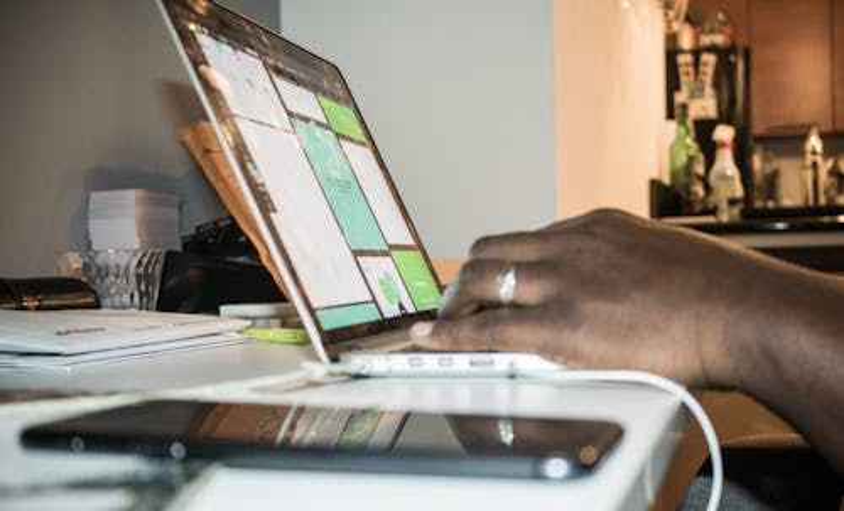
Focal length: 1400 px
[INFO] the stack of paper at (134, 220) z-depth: 134.6 centimeters
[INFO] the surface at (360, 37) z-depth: 165.8 centimeters
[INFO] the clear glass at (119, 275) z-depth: 127.6 centimeters
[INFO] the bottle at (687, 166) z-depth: 343.1 centimeters
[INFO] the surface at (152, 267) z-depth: 126.7 centimeters
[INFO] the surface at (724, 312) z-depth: 91.8 centimeters
